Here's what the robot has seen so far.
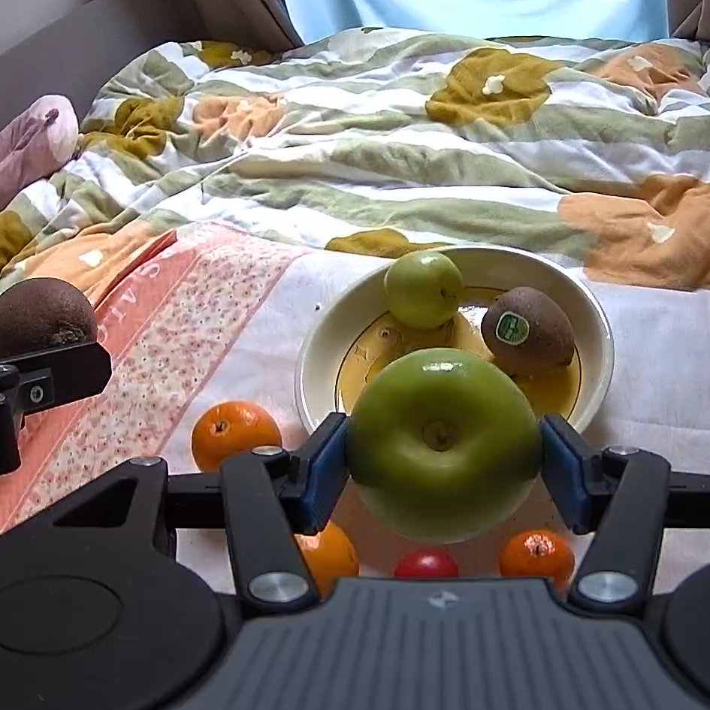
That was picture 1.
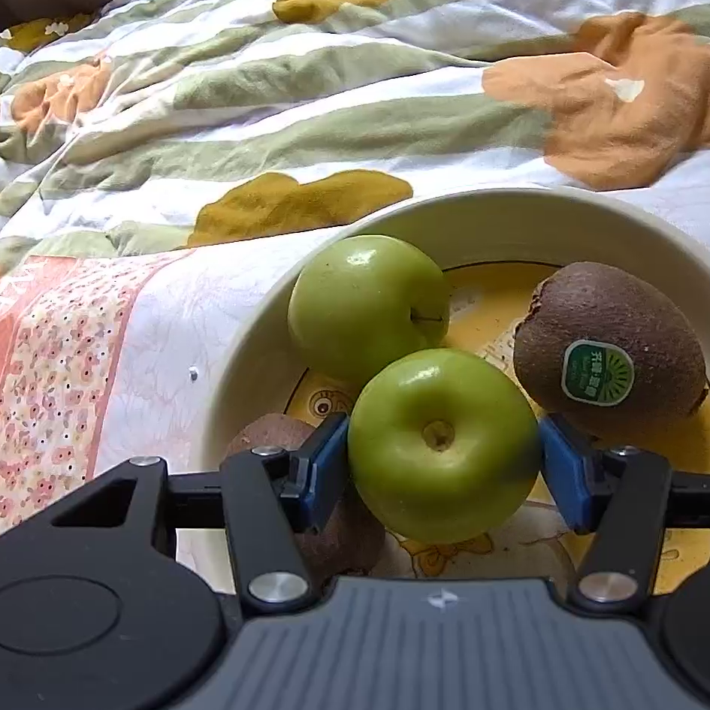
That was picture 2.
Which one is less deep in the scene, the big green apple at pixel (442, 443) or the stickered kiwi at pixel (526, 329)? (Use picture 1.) Closer: the big green apple
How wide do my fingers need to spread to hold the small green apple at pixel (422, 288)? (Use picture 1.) Roughly 5.5 centimetres.
